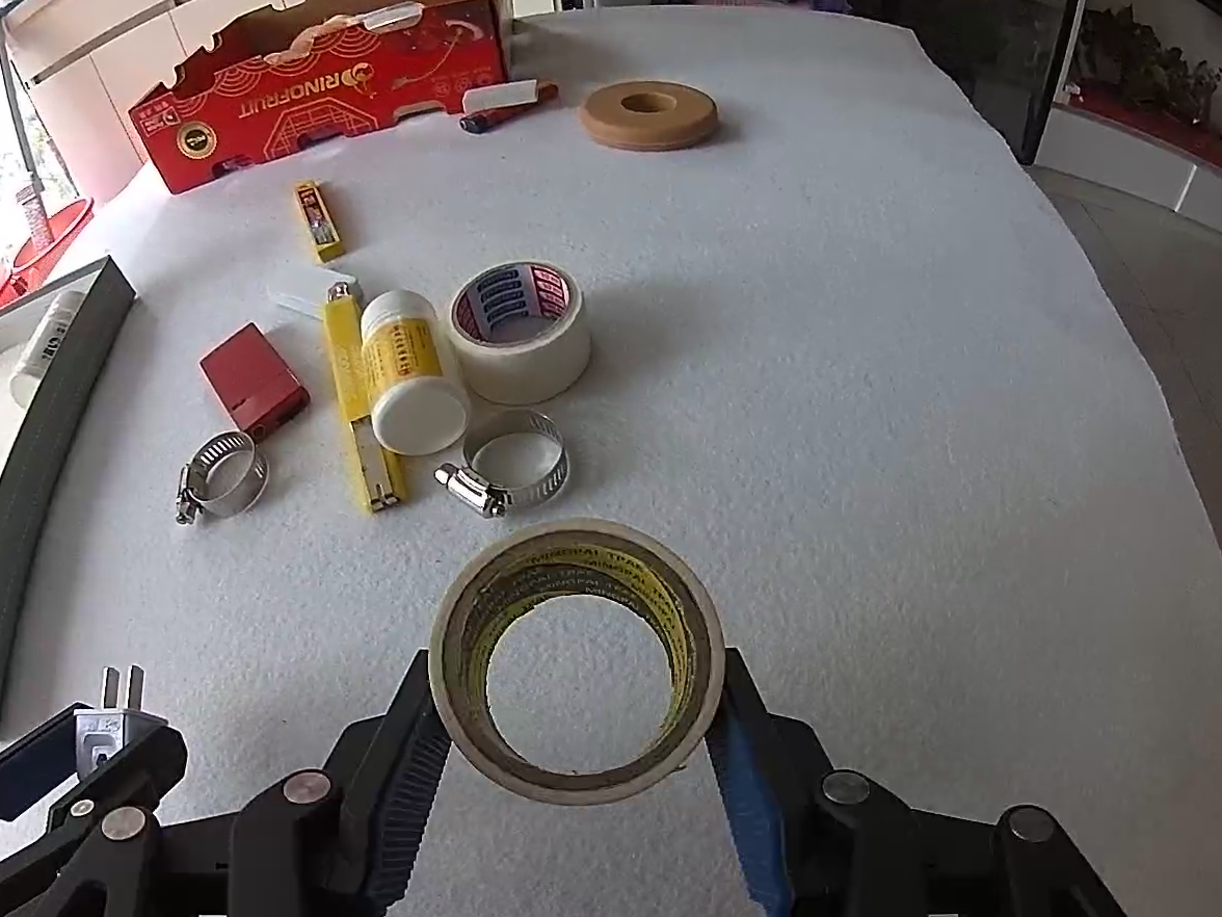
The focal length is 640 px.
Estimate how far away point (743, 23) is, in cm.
45.3
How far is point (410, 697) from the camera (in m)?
0.10
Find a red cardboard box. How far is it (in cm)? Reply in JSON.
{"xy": [234, 110], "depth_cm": 35.4}
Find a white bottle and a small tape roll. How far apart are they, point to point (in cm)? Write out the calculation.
White bottle: pixel (418, 401), depth ≈ 20.8 cm
Small tape roll: pixel (546, 560), depth ≈ 11.5 cm
Difference across the image ≈ 6.5 cm
Depth difference = 20.8 - 11.5 = 9.3 cm
Total distance = √(difference across the image² + depth difference²) = √(6.5² + 9.3²) = 11.3 cm
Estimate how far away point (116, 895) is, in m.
0.05
